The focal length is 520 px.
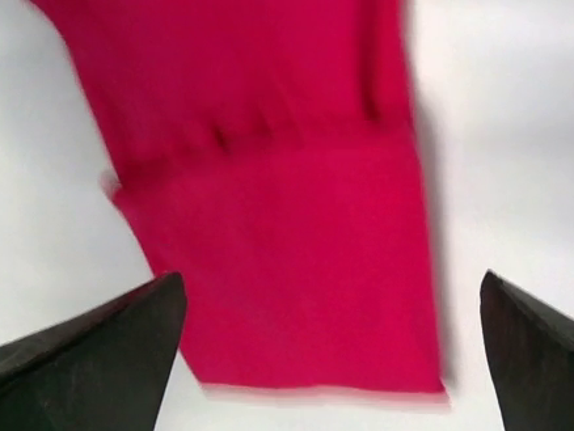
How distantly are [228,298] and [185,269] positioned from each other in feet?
0.123

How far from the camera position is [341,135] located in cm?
28.5

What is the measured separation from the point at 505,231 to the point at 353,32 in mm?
142

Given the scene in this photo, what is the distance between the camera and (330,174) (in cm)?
29.8

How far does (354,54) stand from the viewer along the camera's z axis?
27.1cm

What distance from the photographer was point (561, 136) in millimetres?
257

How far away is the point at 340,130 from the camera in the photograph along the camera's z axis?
11.23 inches

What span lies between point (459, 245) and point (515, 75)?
10.5 cm

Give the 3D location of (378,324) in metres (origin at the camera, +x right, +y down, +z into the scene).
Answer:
(0.062, 0.074, 0.345)

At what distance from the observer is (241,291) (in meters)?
0.376

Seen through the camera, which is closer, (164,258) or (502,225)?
(502,225)

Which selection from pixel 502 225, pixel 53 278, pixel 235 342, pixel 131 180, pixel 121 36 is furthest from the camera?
pixel 53 278

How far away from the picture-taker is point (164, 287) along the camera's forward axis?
0.138m

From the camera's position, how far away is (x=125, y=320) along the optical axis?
0.115 m

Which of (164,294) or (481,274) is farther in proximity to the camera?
(481,274)

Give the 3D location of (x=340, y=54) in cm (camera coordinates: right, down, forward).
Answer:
(2.8, -8.6, 27.4)

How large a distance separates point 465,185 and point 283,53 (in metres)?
0.126

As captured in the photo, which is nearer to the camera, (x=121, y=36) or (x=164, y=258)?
(x=121, y=36)

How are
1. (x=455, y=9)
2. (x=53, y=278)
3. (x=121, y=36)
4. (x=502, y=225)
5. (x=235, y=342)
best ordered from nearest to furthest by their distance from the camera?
(x=455, y=9) → (x=502, y=225) → (x=121, y=36) → (x=235, y=342) → (x=53, y=278)

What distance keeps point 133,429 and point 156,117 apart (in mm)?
245

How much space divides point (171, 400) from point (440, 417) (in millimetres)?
238

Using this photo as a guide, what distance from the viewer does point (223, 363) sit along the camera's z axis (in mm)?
415

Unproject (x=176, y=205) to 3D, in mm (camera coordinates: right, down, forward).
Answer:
(-74, -7, 359)
